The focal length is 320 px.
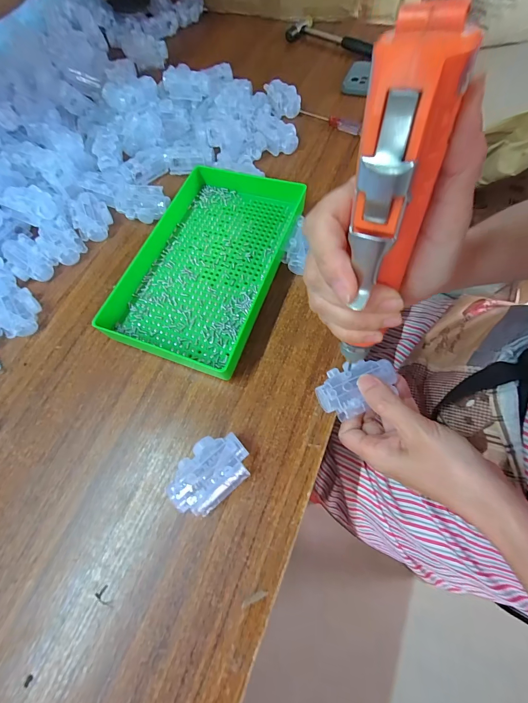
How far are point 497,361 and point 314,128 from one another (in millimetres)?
395

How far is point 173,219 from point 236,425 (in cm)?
26.1

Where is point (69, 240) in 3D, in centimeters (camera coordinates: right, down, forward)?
(-23.8, -13.6, 36.7)

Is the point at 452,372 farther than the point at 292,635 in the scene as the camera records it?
No

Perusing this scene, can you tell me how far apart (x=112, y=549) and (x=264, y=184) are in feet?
1.31

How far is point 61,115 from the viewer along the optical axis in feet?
1.46

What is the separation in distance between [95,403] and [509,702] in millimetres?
991

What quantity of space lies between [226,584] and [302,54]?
0.77 metres

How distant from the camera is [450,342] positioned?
384 mm

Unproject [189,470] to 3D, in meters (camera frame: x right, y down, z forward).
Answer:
(-0.062, 0.097, 0.266)

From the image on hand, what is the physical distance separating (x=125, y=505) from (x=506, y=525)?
0.28 m

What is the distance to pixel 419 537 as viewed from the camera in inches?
13.51

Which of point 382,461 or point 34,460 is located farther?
point 34,460

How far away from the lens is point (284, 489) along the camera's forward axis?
278mm

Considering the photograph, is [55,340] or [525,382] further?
[55,340]

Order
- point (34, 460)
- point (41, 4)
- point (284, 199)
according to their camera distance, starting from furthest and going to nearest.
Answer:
point (41, 4), point (284, 199), point (34, 460)

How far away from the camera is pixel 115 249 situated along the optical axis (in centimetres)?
38.9

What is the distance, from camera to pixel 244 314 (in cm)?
32.7

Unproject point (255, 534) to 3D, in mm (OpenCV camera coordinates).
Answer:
(-8, 148, 267)

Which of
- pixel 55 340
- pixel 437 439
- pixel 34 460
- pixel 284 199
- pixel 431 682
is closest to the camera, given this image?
pixel 437 439

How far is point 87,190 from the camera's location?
0.40m

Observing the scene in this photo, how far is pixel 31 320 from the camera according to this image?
1.100 feet

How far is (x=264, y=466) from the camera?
0.29 metres
